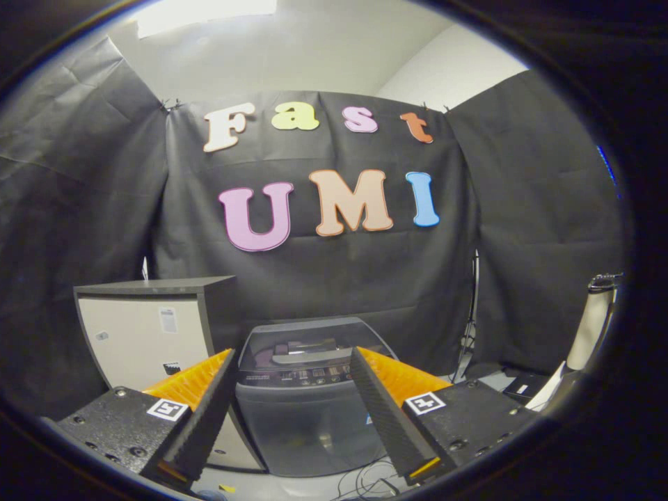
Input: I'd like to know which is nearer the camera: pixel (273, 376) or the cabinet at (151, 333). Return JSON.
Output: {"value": "cabinet at (151, 333)"}
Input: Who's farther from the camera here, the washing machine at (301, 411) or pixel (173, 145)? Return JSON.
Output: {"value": "pixel (173, 145)"}
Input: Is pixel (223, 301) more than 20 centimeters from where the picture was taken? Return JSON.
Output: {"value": true}
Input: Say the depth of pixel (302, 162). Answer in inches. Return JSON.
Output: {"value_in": 34.3}
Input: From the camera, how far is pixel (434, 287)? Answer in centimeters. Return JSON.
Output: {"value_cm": 96.0}
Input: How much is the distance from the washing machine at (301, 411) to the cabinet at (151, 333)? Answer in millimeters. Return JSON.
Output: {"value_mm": 360}
